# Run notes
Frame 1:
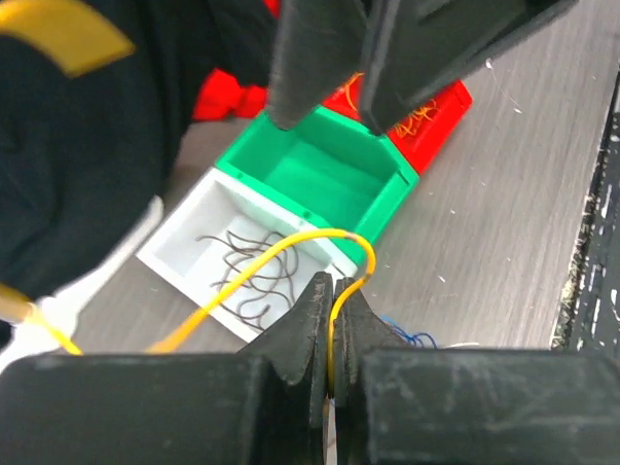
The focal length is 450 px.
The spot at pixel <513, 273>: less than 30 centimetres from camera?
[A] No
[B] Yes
A
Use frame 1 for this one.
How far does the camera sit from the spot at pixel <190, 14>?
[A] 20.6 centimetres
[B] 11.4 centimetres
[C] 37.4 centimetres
C
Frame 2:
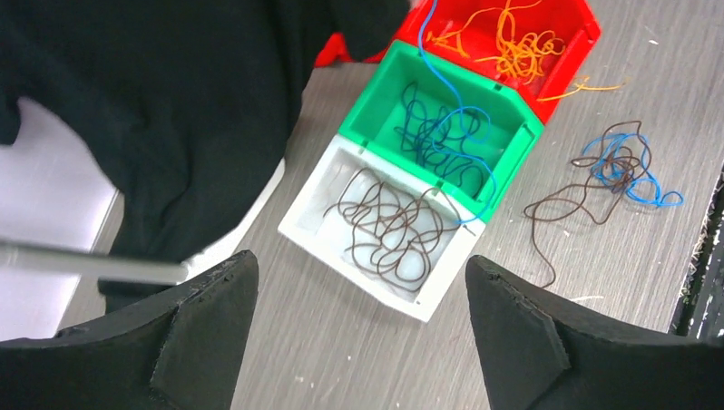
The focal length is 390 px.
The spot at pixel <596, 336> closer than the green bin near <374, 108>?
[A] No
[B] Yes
B
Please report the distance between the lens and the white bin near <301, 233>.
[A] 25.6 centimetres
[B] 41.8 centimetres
B
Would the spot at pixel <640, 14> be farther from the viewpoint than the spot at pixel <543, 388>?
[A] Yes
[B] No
A
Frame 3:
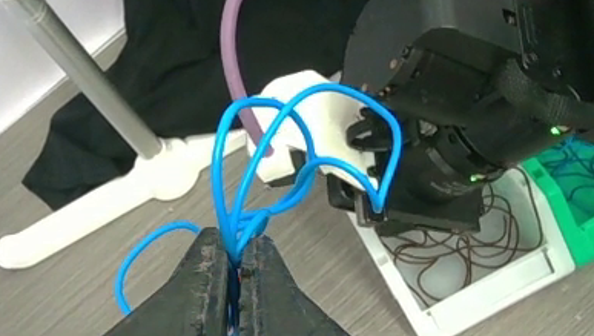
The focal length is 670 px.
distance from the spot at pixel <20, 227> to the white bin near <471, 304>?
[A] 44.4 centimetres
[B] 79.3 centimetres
A
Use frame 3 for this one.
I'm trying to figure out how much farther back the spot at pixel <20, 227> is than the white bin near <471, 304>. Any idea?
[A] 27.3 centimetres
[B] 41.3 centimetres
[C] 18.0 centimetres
C
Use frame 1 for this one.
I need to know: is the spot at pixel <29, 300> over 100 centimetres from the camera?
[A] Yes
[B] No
B
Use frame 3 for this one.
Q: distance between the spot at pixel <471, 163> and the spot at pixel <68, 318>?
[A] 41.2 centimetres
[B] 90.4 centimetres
A
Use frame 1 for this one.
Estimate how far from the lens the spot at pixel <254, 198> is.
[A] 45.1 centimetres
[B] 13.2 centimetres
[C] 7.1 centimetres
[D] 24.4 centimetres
A
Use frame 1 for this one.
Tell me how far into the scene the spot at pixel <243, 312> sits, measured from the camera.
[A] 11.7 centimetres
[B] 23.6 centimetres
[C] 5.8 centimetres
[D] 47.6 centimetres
D
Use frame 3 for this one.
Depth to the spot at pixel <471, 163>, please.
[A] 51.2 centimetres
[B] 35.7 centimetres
B
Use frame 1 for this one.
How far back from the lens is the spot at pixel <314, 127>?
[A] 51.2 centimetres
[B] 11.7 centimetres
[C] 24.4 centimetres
A
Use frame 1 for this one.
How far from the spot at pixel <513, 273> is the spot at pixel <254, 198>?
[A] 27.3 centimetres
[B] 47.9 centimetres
A
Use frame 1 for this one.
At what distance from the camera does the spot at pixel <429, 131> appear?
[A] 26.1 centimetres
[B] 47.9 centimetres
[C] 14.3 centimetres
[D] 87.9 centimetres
B
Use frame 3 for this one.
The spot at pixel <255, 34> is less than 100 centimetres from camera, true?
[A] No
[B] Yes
B
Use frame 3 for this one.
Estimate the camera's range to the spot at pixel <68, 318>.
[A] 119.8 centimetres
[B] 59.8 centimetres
B
